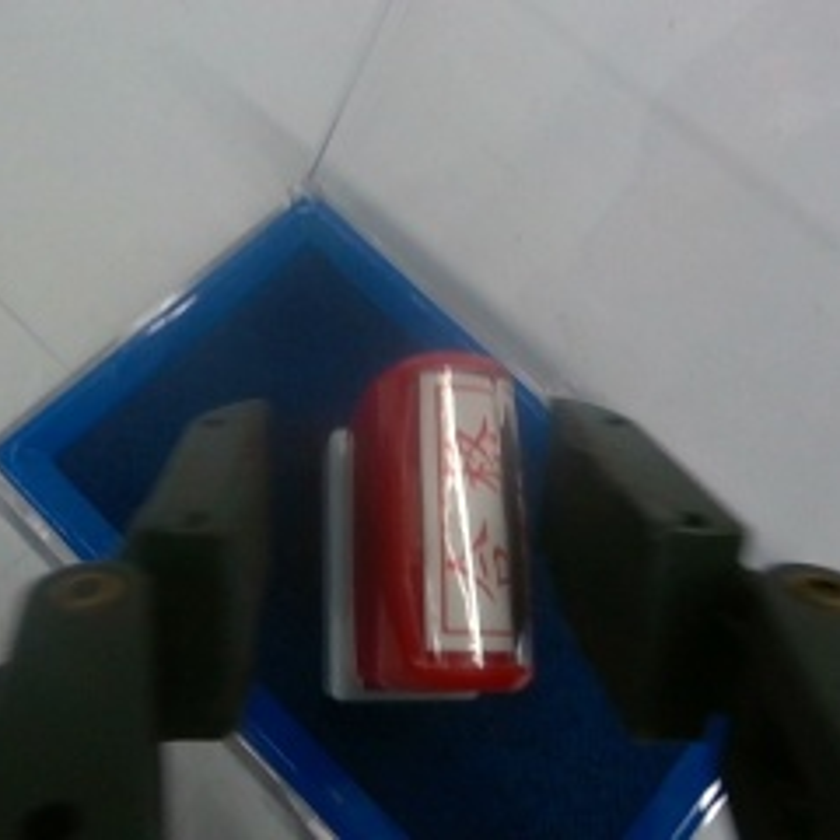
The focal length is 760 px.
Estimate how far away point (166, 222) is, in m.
0.172
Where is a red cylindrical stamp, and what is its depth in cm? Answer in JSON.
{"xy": [439, 505], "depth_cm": 8.8}
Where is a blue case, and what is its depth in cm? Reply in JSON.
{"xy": [523, 764], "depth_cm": 13.0}
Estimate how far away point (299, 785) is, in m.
0.125
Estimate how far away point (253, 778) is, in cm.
13.9
